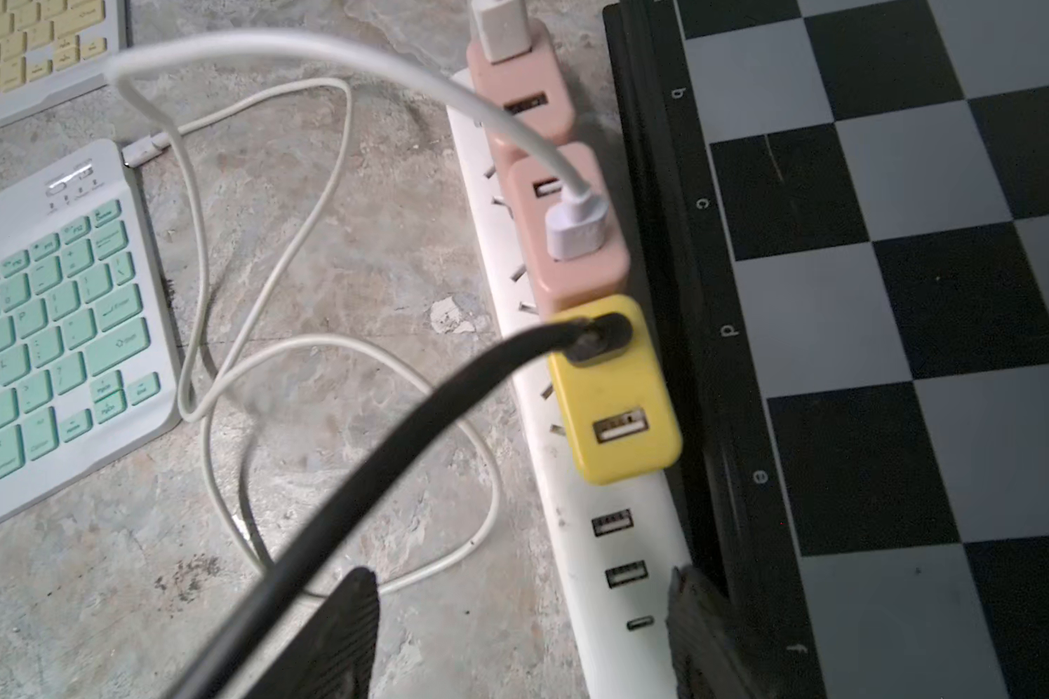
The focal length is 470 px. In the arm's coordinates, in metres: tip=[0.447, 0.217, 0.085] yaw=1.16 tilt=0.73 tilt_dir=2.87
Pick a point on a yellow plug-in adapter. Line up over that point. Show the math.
Yellow plug-in adapter: pixel (623, 432)
Going straight down, the gripper lands at: (542, 531)
Offset right in the image ≈ 0.024 m
Offset up in the image ≈ 0.030 m
Image right, in the arm's axes = (cos(yaw), sin(yaw)) = (cos(1.16), sin(1.16)) = (0.399, 0.917)
Image up, in the arm's axes = (-sin(yaw), cos(yaw)) = (-0.917, 0.399)
Move = offset right × image right + offset up × image up = 0.024 × (0.399, 0.917) + 0.030 × (-0.917, 0.399) = (-0.018, 0.034) m
New position = tip + move = (0.447, 0.217) + (-0.018, 0.034) = (0.429, 0.251) m
Distance to move = √((-0.018)² + 0.034²) = 0.038 m
Lined up before the move (within 0.02 m)? 0.038 ≥ 0.02, so no
